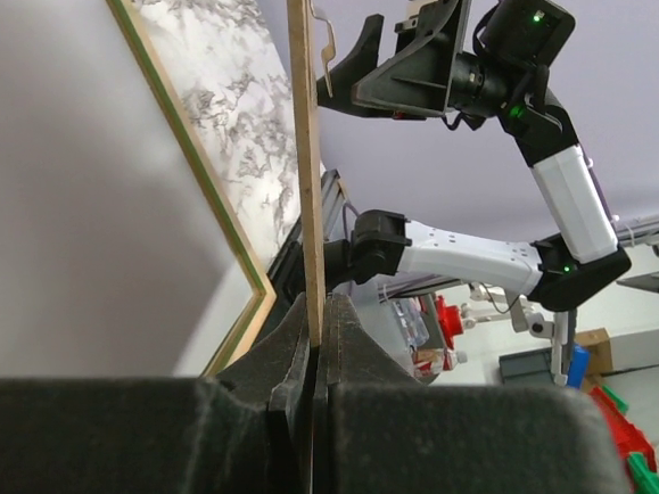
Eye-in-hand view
farther from camera: point (207,365) or point (608,320)?
Point (608,320)

Estimate the camera's range to point (192,186). [cm]
44.5 centimeters

Tell me how far into the scene point (260,100) sits, measured from the camera. [cm]
66.0 centimeters

For my depth test, please say which of point (509,380) and point (224,44) is the farther object.
Point (509,380)

How much distance separates the camera from point (398,246), in cm?
58.1 centimeters

